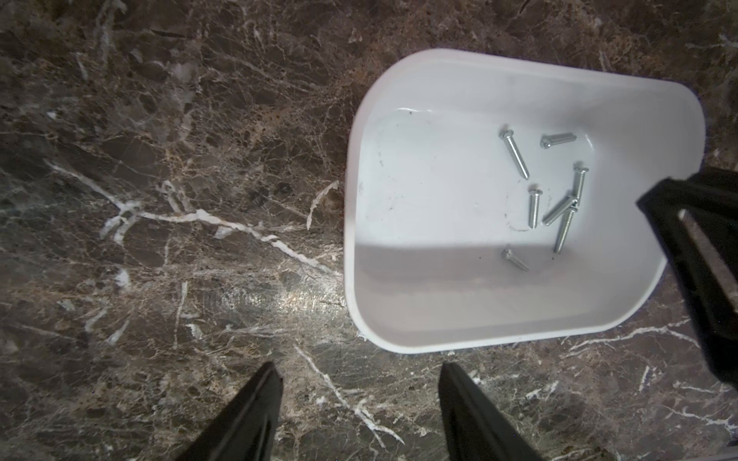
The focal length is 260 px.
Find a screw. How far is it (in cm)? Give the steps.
Position in the image: (506, 135)
Edge pixels: (504, 130), (528, 178)
Size in the image = √((528 - 504)² + (178 - 130)²) = 54 px
Real size ≈ 4.3 cm
Distance = focal length × real size / size in the image = 260 × 4.3 / 54 = 20.7 cm
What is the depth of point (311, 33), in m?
0.164
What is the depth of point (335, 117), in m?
0.179
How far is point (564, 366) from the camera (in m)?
0.292
